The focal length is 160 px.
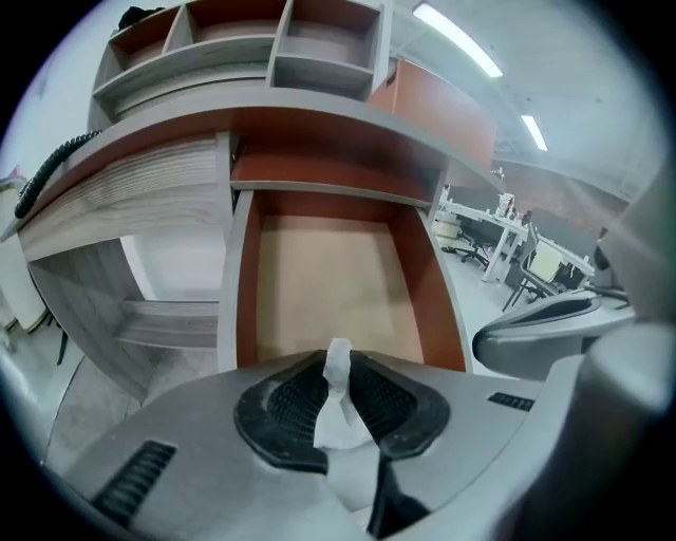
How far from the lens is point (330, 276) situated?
0.168m

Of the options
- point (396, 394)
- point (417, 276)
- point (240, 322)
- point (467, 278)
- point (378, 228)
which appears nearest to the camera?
point (396, 394)

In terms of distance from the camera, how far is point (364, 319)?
161 mm

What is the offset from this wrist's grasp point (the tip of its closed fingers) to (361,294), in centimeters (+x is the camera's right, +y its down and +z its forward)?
(1.7, -2.7, 6.0)

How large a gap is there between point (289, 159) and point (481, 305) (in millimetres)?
1878

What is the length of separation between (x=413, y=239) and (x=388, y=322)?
0.339ft

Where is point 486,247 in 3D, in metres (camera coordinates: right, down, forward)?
(2.297, -0.347, 1.944)

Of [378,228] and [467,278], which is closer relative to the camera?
[378,228]

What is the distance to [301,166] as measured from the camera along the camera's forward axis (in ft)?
0.404

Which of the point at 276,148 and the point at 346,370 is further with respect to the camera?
the point at 276,148

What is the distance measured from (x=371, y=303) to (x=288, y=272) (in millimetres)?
94

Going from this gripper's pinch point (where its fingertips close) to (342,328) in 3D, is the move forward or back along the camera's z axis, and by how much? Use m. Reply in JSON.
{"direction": "forward", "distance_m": 0.043}

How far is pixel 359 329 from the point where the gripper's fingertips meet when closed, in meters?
0.049

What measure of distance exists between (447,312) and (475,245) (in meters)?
2.836

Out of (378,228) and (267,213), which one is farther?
(378,228)

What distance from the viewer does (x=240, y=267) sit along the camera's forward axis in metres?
0.098

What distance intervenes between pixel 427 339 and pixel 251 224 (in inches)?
8.50

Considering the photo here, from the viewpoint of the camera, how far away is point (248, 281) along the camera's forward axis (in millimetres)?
116

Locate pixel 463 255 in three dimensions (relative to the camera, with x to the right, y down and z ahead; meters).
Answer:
(2.098, -0.251, 2.286)

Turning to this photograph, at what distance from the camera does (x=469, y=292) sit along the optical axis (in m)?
1.427

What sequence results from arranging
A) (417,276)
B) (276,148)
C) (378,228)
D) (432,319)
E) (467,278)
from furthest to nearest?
(467,278) → (378,228) → (417,276) → (432,319) → (276,148)

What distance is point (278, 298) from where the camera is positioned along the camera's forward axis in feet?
0.481

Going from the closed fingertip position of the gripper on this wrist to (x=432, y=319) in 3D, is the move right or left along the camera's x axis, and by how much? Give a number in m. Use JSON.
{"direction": "right", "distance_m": 0.095}

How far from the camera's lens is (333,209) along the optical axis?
0.185 metres

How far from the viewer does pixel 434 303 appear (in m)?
0.154

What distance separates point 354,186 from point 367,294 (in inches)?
4.37

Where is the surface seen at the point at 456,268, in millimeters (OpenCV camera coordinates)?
(1585, -14, 1858)
